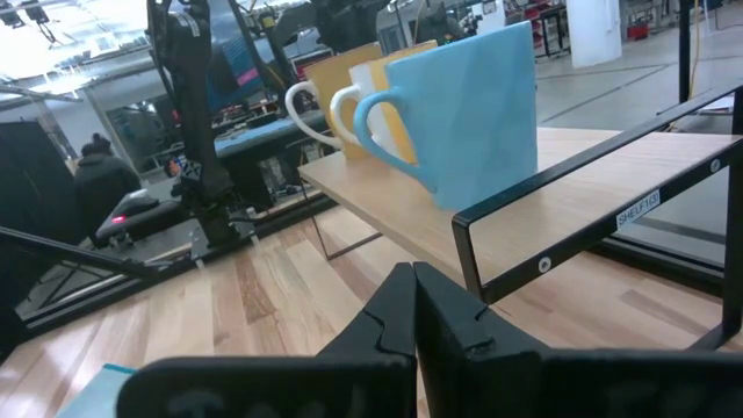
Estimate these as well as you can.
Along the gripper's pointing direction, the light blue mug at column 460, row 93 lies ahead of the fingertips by 4.5 inches.
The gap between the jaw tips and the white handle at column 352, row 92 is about 10.7 inches.
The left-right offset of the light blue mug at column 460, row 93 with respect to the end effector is 1.4 inches right.
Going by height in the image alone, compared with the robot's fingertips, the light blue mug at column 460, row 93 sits higher.
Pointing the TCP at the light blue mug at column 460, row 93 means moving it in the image up.
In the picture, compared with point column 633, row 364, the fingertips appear higher.
